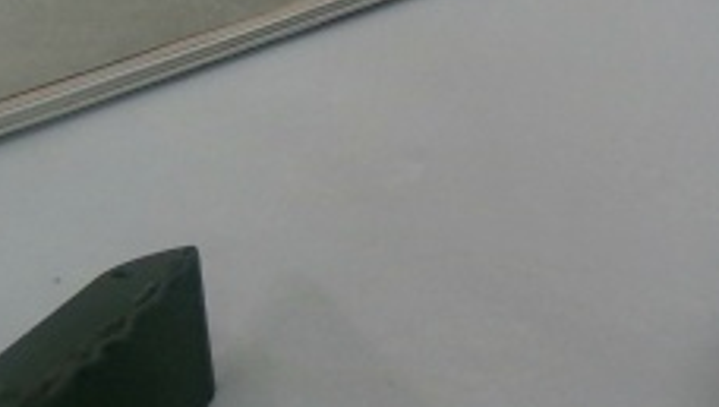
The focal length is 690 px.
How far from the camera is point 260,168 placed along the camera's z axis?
12.1 centimetres

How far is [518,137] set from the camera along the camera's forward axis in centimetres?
11.8

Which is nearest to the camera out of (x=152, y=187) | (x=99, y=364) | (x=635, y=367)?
(x=99, y=364)

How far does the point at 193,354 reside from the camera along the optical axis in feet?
0.282

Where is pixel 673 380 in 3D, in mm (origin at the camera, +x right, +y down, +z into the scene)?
(46, 26, 94)

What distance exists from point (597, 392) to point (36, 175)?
99mm

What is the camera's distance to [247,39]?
5.37 inches

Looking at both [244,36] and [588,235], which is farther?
[244,36]

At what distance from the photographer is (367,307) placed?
0.346 feet

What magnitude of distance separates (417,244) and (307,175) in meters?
0.023

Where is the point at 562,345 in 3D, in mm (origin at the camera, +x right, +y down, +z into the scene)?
(30, 21, 99)

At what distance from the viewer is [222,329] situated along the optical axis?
107 mm

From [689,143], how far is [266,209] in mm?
73

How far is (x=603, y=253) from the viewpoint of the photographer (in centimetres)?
10.5

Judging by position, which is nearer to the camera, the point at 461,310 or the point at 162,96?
the point at 461,310

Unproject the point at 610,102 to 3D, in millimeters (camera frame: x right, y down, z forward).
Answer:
(45, -18, 120)

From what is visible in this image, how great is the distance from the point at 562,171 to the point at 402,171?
1.07 inches

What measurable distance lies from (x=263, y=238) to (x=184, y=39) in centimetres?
4.7

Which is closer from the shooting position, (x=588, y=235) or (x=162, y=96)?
(x=588, y=235)

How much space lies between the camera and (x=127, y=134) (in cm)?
12.7

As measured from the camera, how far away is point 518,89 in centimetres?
12.3

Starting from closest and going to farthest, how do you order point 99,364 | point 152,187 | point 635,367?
point 99,364
point 635,367
point 152,187
